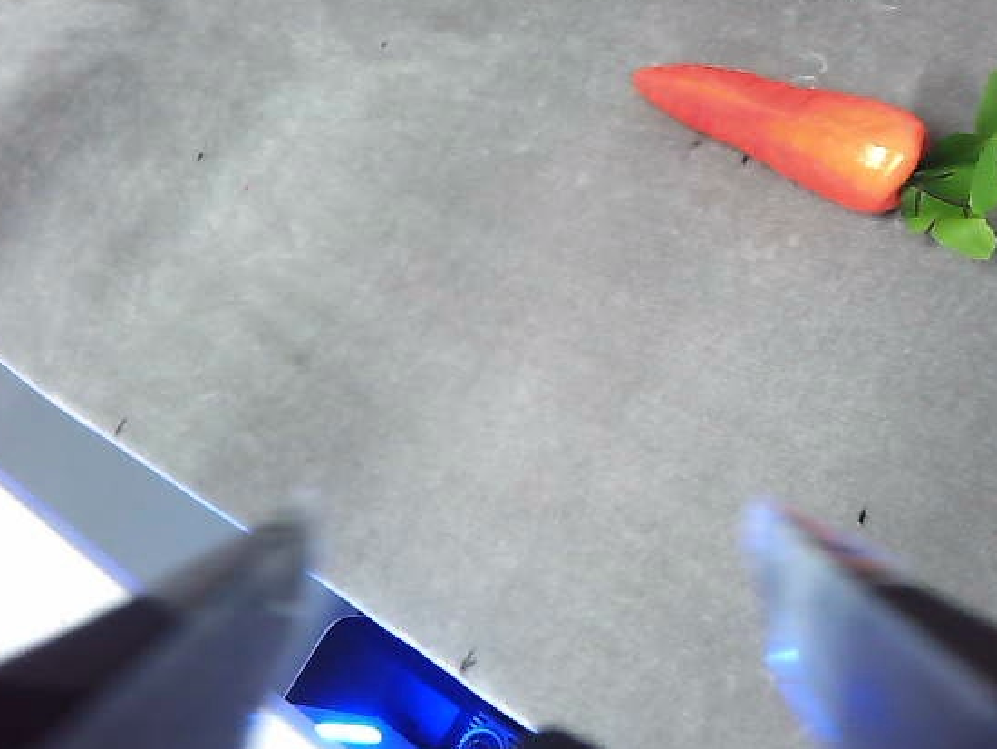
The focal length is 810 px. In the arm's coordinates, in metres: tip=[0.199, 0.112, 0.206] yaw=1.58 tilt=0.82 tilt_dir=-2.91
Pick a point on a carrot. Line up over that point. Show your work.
Carrot: at (778, 131)
Spot straight below the gripper: (652, 643)
Gap right in the picture ≈ 0.065 m
Gap up in the picture ≈ 0.198 m
Picture right, in the arm's axes = (cos(yaw), sin(yaw)) = (cos(1.58), sin(1.58)) = (-0.009, 1.000)
Picture up, in the arm's axes = (-sin(yaw), cos(yaw)) = (-1.000, -0.009)
Move = gap right × picture right + gap up × picture up = 0.065 × (-0.009, 1.000) + 0.198 × (-1.000, -0.009) = (-0.199, 0.063) m
Goal = tip + move = (0.199, 0.112) + (-0.199, 0.063) = (0.000, 0.175) m
Distance to move = √((-0.199)² + 0.063²) = 0.209 m
Lined up already (within 0.02 m)? 0.209 ≥ 0.02, so no
